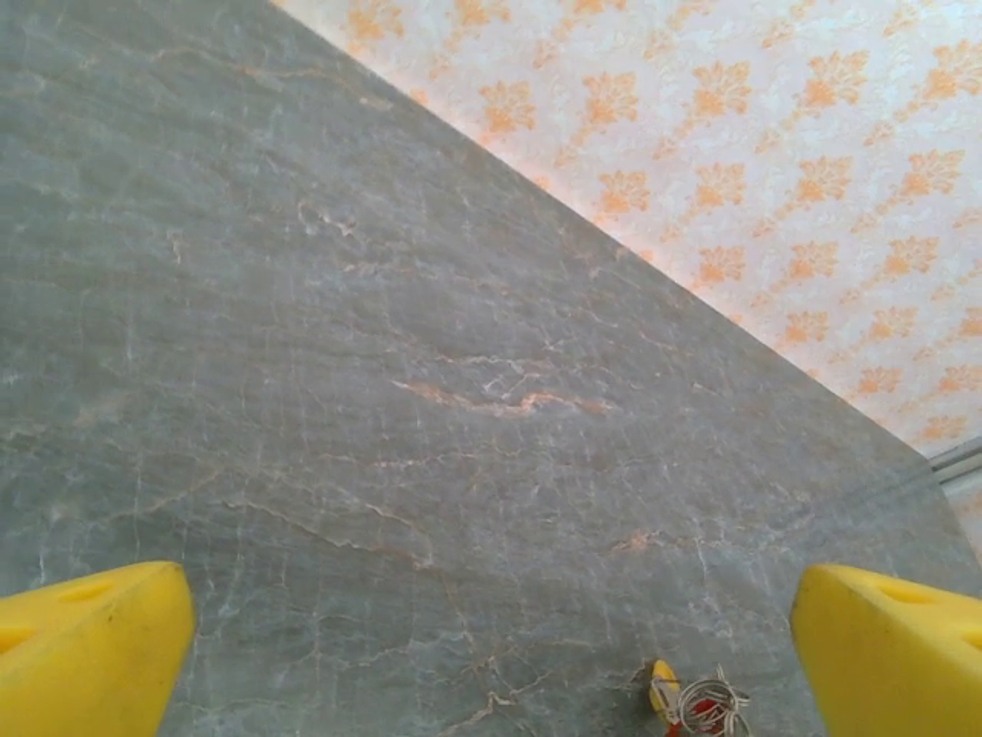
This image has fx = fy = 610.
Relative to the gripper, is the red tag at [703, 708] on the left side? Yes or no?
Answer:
no
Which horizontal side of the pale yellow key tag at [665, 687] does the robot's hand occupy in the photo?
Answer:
left
